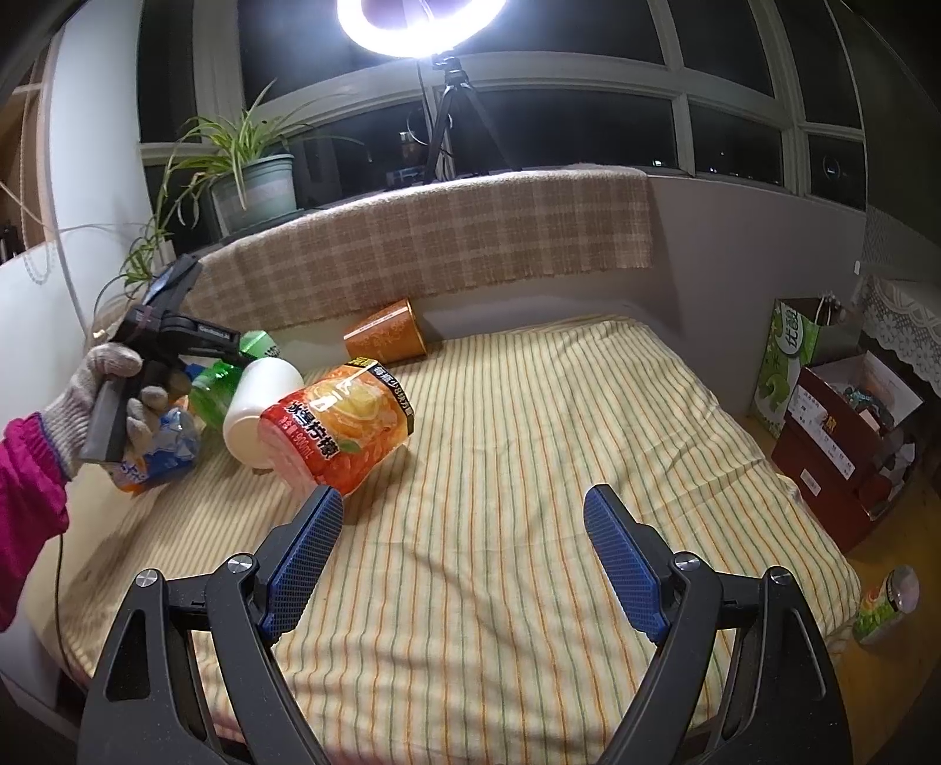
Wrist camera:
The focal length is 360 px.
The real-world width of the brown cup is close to 58 mm.
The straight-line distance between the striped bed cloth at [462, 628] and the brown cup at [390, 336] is 297 mm.
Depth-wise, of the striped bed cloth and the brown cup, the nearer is the striped bed cloth.
